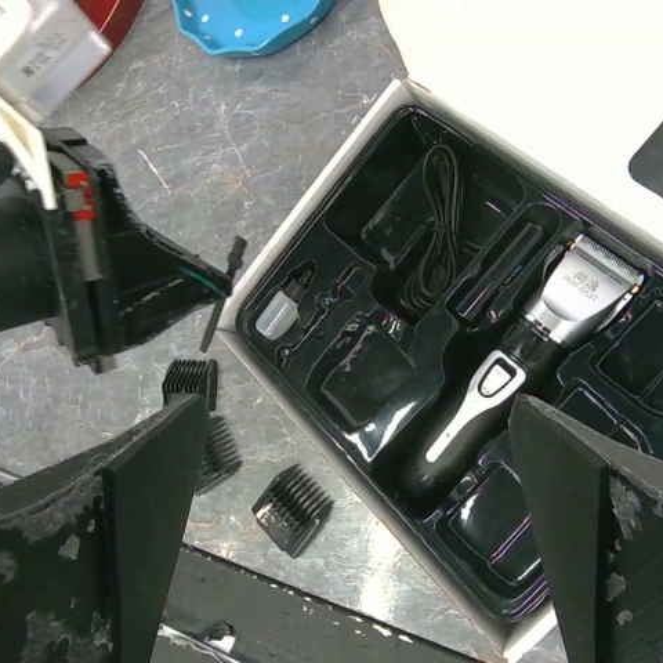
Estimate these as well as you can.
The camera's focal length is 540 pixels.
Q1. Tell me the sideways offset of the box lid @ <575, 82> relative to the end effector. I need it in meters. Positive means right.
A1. 0.118

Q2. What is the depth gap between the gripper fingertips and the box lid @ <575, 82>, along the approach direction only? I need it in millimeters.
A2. 213

